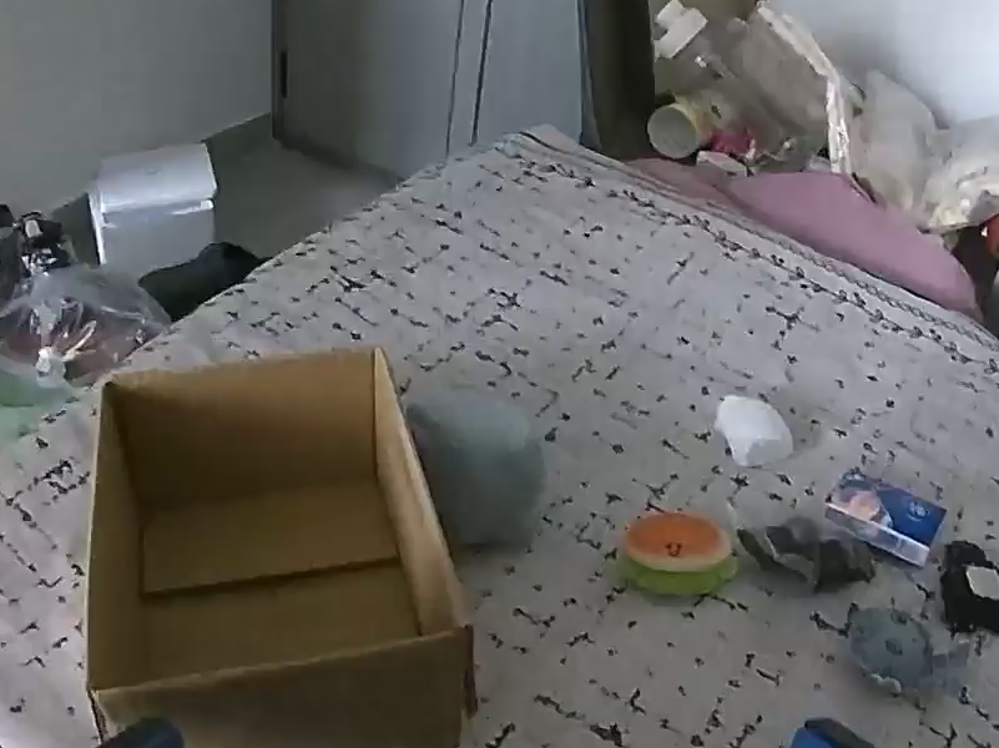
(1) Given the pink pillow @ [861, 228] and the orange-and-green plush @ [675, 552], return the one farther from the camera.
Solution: pink pillow
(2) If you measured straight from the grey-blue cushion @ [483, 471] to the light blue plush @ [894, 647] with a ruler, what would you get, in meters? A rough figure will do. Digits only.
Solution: 0.24
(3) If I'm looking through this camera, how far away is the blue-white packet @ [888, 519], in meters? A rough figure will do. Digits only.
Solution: 0.51
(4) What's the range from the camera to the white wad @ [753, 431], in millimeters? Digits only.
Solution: 566
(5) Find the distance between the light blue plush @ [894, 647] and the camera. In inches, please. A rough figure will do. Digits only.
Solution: 18
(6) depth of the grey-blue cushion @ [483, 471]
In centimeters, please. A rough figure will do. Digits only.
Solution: 47
